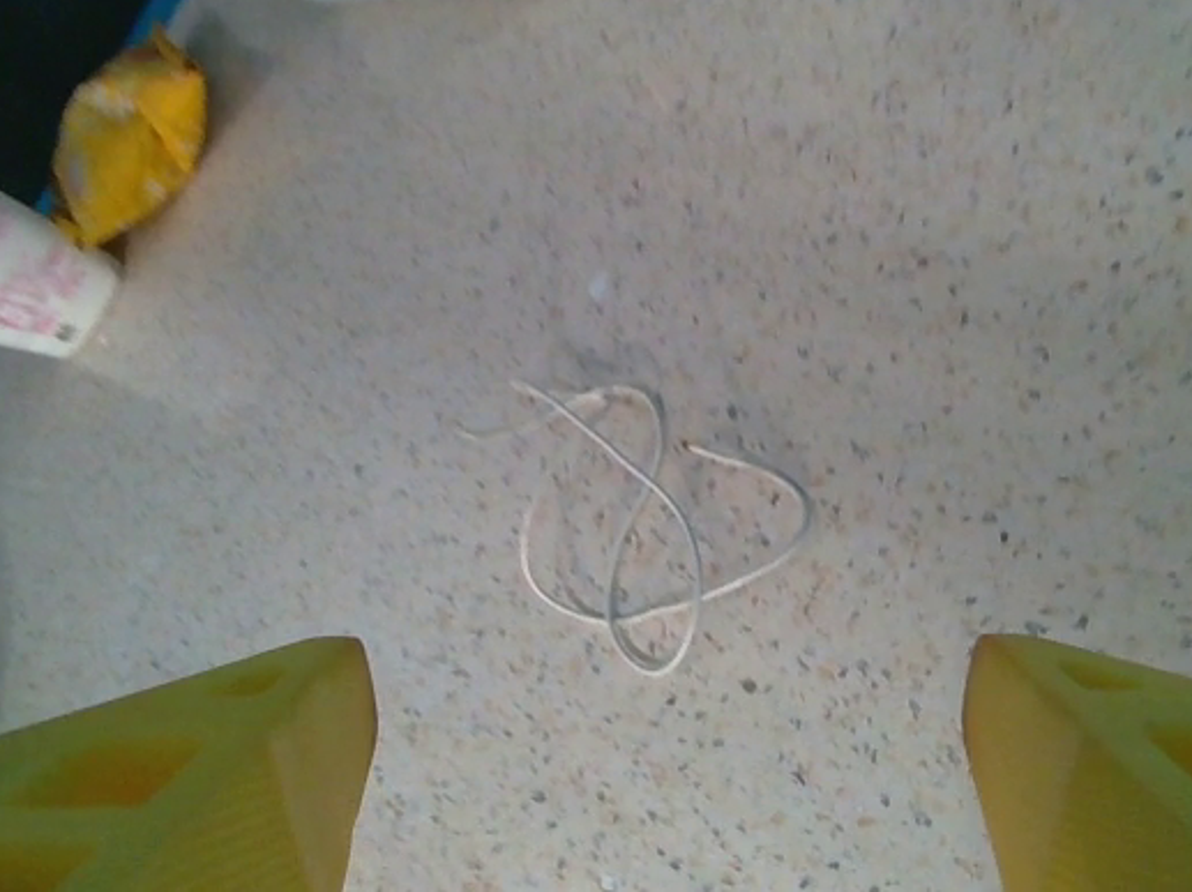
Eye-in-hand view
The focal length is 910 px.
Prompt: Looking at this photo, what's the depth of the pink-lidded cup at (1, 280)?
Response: about 44 centimetres

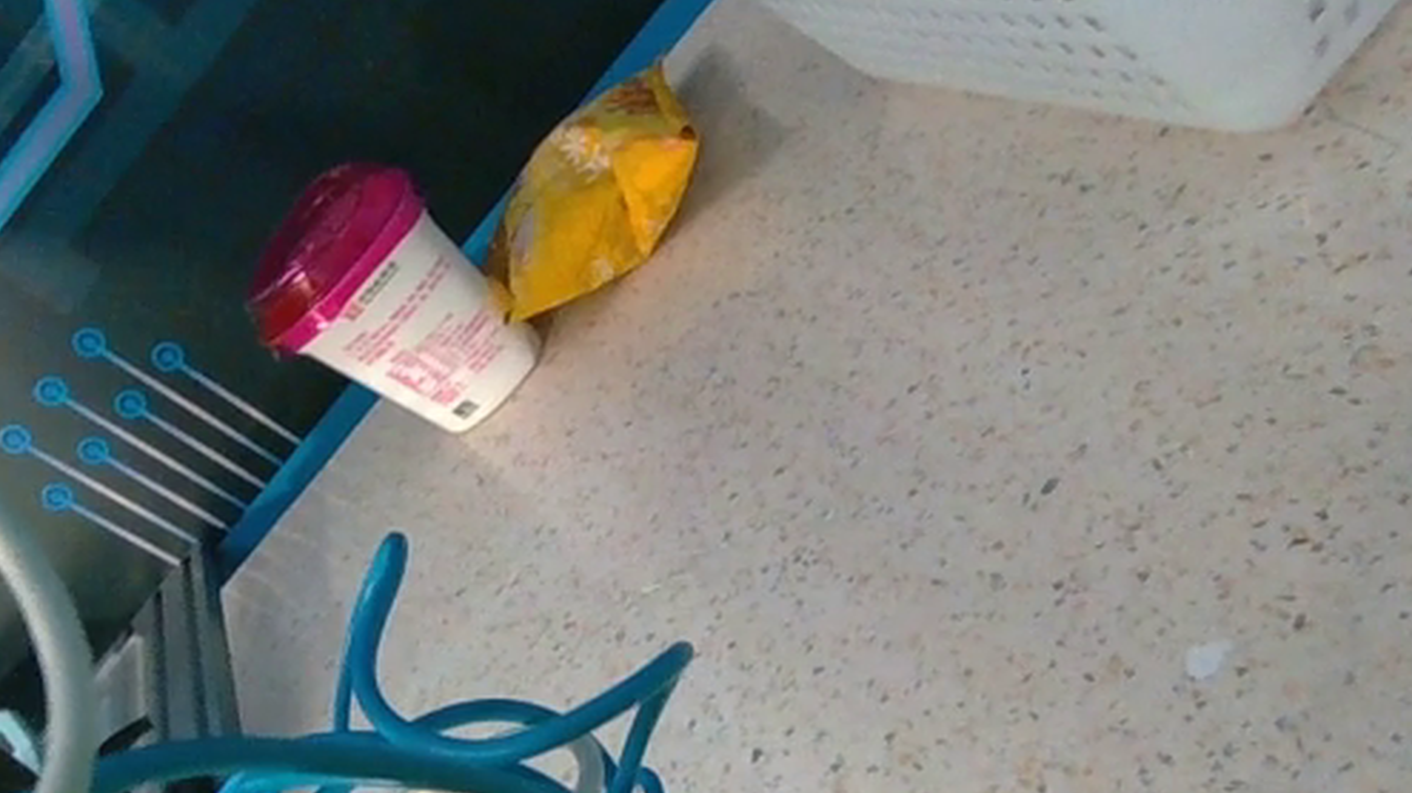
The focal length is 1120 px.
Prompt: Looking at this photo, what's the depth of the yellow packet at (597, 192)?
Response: about 48 centimetres

